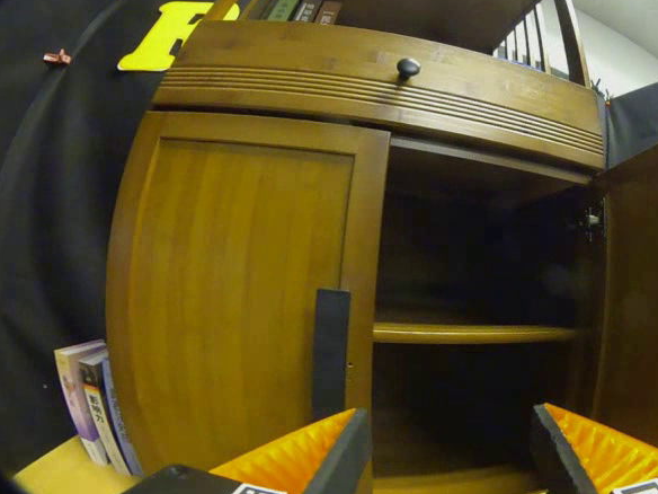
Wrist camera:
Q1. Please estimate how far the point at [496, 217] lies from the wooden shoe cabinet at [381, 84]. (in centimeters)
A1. Just about 42.4 cm.

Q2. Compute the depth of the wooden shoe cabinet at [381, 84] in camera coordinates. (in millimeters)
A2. Around 353 mm.

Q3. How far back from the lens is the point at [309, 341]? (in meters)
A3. I'd estimate 0.328 m.

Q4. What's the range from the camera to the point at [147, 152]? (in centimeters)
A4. It's roughly 33.8 cm from the lens.

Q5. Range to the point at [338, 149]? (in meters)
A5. I'd say 0.345 m.

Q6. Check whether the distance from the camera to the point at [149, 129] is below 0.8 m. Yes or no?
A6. Yes.

